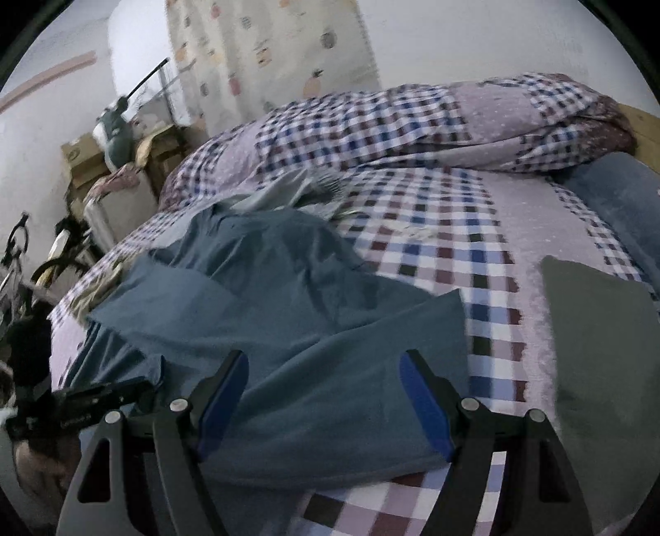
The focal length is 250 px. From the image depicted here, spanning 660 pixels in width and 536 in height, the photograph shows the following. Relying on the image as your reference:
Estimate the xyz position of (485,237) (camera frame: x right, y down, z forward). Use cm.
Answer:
(25.3, -7.7, 33.9)

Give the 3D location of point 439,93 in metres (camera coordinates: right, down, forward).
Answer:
(0.324, -0.549, 0.515)

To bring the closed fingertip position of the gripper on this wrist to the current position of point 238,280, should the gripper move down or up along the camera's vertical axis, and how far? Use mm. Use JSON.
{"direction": "up", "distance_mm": 44}

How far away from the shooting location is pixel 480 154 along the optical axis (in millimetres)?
512

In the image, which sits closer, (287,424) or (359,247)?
(287,424)

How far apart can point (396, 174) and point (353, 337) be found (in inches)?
19.51

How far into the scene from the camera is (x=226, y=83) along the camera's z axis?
1027 mm

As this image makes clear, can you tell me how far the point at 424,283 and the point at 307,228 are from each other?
186mm

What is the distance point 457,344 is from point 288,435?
0.577 ft

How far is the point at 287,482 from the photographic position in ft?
0.484

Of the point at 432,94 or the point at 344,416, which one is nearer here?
the point at 344,416

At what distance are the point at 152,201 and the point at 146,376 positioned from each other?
1447 mm

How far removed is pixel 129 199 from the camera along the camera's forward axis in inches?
42.46

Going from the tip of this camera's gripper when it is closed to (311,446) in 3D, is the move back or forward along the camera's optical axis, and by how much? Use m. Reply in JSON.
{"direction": "forward", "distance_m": 0.042}

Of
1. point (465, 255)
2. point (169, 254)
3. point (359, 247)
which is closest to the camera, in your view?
point (465, 255)

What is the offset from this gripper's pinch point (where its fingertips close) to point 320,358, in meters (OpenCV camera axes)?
(-0.006, 0.031, 0.104)

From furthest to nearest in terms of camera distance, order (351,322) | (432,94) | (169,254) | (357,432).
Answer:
(432,94) → (169,254) → (351,322) → (357,432)

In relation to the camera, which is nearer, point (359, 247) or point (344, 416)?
point (344, 416)

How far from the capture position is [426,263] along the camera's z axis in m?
0.329

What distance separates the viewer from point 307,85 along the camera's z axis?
3.119 ft

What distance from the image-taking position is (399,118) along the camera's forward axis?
55.3 centimetres

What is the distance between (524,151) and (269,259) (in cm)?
70.5

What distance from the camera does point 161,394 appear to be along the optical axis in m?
0.217

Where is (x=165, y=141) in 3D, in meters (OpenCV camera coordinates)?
(-1.009, -0.917, 1.175)

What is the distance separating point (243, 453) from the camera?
0.550 feet

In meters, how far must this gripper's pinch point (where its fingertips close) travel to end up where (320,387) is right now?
0.100

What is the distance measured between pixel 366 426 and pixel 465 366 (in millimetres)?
105
